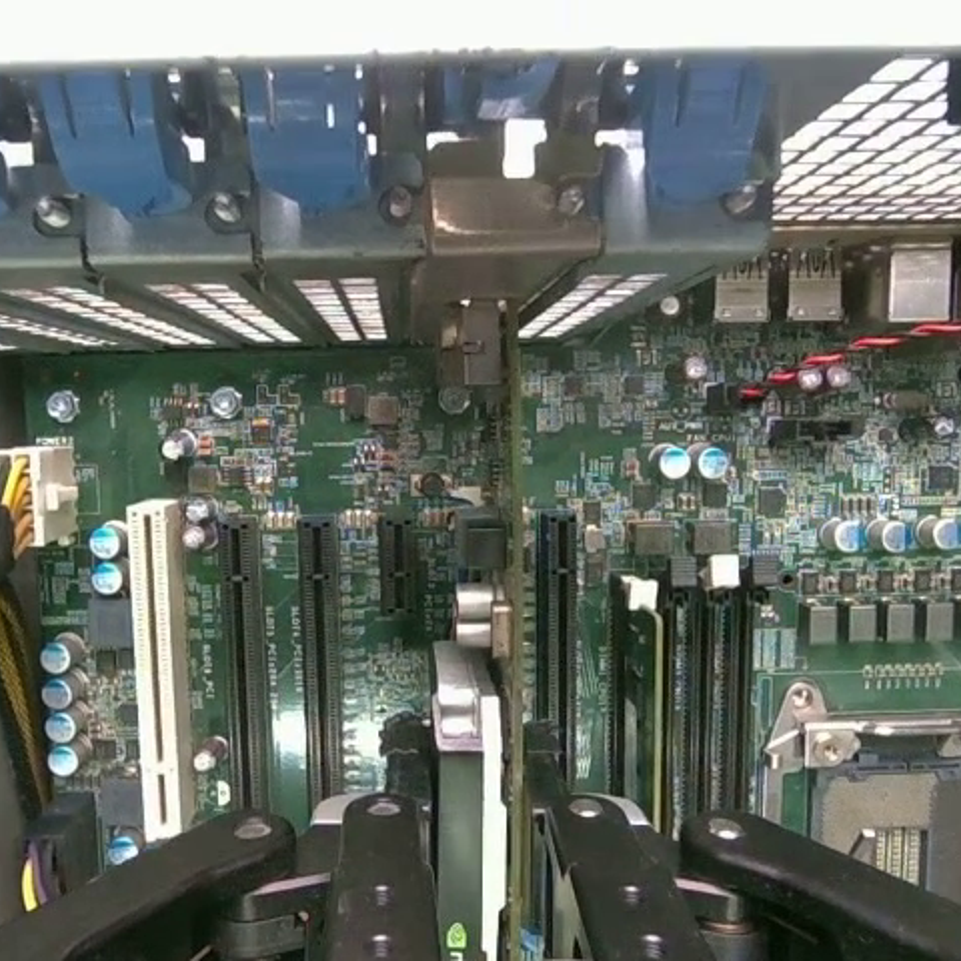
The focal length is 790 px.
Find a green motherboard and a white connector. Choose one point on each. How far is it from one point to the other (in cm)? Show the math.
Green motherboard: pixel (369, 431), depth ≈ 20.4 cm
White connector: pixel (159, 641), depth ≈ 19.7 cm
Difference in the image plane ≈ 7.4 cm
Depth difference = 20.4 − 19.7 = 0.7 cm
Distance = √(difference in the image plane² + depth difference²) = √(7.4² + 0.7²) = 7.4 cm
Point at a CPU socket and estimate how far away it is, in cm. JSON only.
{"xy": [895, 789], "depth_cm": 21.3}
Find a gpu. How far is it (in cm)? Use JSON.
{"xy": [467, 739], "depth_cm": 12.8}
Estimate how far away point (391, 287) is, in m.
0.118
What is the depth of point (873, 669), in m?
0.211
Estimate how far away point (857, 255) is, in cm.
18.2
